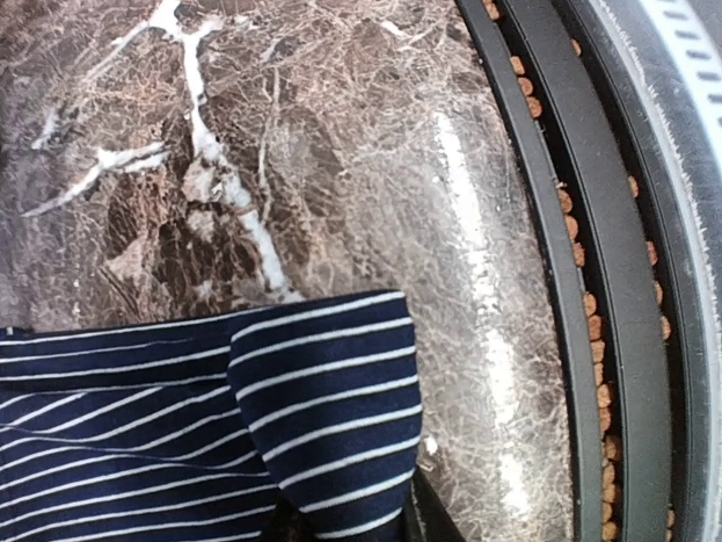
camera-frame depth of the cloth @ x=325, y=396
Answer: 7.4 centimetres
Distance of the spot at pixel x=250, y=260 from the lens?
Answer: 11.1 centimetres
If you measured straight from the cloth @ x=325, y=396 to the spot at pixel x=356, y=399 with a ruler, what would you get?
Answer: 0.6 centimetres
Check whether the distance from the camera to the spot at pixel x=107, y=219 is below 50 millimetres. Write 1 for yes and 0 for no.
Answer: 0
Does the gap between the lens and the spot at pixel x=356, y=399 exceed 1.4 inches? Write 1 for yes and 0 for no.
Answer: 1
